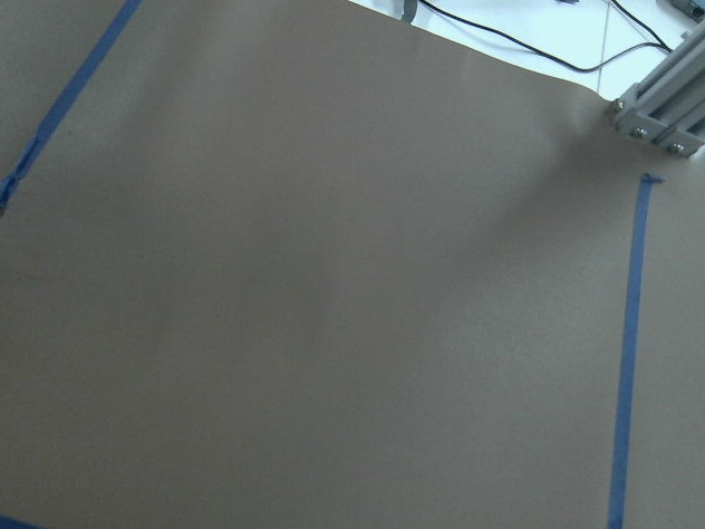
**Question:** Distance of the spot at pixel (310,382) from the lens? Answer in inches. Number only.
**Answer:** 11.6

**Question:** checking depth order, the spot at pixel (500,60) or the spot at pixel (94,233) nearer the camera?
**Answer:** spot at pixel (94,233)

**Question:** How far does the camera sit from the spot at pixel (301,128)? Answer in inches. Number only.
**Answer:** 14.0

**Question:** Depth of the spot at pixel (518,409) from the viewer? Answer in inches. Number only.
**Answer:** 12.3

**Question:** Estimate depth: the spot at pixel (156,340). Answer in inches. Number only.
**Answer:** 11.3

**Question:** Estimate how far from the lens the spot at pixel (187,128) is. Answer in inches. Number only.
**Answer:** 13.3

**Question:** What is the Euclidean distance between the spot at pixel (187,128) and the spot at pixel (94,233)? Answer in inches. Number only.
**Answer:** 3.6

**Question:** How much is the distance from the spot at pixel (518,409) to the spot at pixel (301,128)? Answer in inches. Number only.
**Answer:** 9.0

